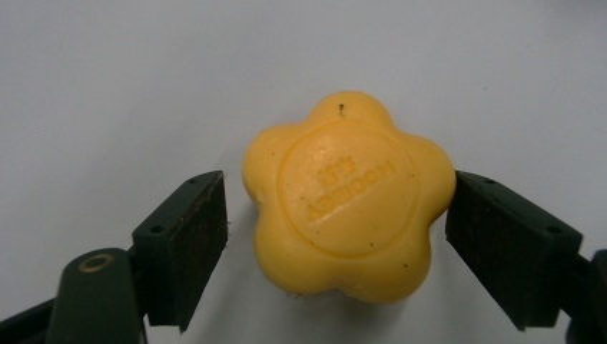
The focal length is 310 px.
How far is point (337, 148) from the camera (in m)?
0.087
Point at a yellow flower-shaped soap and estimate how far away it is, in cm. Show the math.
Location: (351, 181)
Edge pixels: (245, 182), (446, 207)
Span in the image = √((446 − 245)² + (207 − 182)²) = 203 px
Real span ≈ 5.8 cm
Depth = focal length × real span / span in the image = 310 × 5.8 / 203 = 8.9 cm
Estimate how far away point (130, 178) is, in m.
0.128
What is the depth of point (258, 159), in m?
0.091
